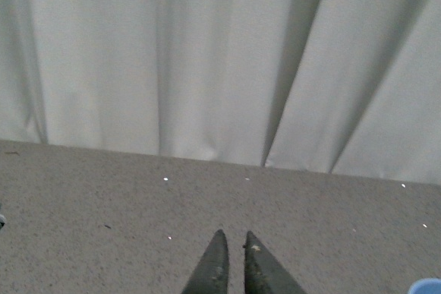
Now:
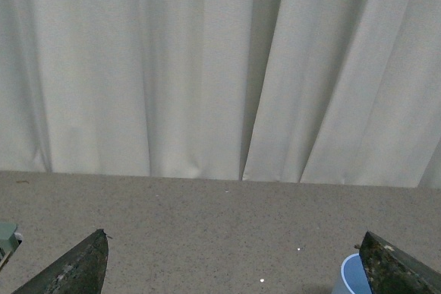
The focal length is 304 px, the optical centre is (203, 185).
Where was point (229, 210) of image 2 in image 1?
[249, 201]
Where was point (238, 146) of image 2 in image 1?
[264, 126]
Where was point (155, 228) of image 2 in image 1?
[161, 218]
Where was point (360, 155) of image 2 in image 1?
[407, 146]
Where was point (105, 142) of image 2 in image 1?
[109, 112]
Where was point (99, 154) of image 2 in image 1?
[101, 126]
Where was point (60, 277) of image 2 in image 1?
on the gripper
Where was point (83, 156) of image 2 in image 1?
[82, 127]
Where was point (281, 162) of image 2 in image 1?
[313, 149]
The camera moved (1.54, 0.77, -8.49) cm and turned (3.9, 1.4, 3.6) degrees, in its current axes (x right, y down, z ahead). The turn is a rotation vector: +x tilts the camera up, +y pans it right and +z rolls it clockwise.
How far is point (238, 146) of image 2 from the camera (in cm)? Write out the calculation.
In image 1: (264, 126)
Lens distortion: small
With the camera's turn undone = (264, 126) rotated by (-3.9, -1.4, -3.6) degrees = (253, 144)
Parallax in x = 253 - 238 = 15 px
Pixels from centre = 253 - 203 = 50 px
Depth = (focal length · move right - pixels from centre · move ahead) / parallax = (304 · 1.54 - 50 · (-8.49)) / 15 = (468.16 - (-424.5)) / 15 = 892.66 / 15 = 59.5 cm
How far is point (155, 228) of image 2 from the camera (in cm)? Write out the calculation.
In image 1: (161, 218)
Lens distortion: small
With the camera's turn undone = (161, 218) rotated by (-3.9, -1.4, -3.6) degrees = (156, 242)
Parallax in y = 242 - 228 = 14 px
Pixels from centre = 242 - 185 = 57 px
Depth = (focal length · move down - pixels from centre · move ahead) / parallax = (304 · 0.77 - 57 · (-8.49)) / 14 = (234.08 - (-483.93)) / 14 = 718.01 / 14 = 51.3 cm
